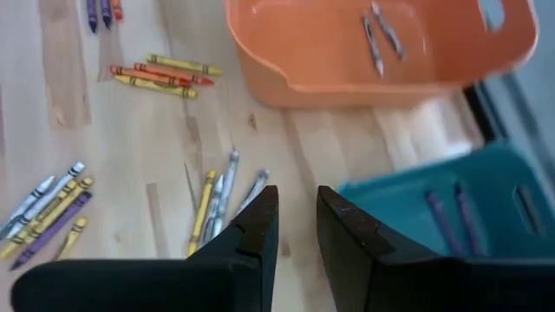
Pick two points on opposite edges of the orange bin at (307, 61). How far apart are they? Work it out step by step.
True span: about 25.0 cm
Edges: (238, 54), (531, 54)
Span in the image = 531 - 238 = 293 px
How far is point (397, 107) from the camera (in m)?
0.34
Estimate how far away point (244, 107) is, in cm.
32.9
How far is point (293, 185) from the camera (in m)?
0.31
